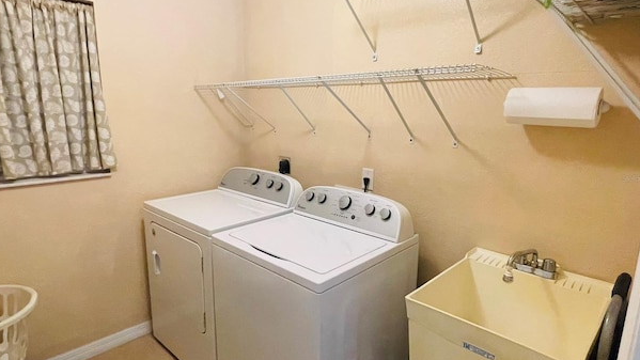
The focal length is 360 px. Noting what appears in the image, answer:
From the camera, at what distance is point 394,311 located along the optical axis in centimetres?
158

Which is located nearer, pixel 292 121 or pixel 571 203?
pixel 571 203

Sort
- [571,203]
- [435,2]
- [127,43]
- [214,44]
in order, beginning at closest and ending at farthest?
[571,203]
[435,2]
[127,43]
[214,44]

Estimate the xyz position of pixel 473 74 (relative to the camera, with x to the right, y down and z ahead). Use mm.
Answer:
(640, -441, 1511)

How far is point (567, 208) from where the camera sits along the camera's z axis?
4.56 feet

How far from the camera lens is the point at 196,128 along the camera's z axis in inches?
96.6

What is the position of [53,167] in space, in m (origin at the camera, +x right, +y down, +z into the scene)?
(-1.38, -0.07, 1.85)

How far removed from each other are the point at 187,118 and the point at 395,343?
1.85 metres

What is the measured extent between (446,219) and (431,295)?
0.46m

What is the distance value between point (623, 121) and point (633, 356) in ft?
3.45

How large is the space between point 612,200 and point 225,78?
2270mm

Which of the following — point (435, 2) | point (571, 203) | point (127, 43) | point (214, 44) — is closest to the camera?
point (571, 203)

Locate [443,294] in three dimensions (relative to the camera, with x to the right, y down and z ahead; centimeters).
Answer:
(49, 45, 143)

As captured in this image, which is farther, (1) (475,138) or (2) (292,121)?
(2) (292,121)

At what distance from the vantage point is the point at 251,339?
5.02 ft

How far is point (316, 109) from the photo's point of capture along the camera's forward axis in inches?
87.0

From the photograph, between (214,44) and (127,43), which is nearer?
(127,43)

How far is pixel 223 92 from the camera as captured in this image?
2.56 meters

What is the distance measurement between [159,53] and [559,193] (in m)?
2.23

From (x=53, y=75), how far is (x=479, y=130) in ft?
6.80

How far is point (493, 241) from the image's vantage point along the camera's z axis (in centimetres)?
159

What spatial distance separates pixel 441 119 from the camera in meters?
1.66

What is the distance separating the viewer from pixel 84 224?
6.74ft
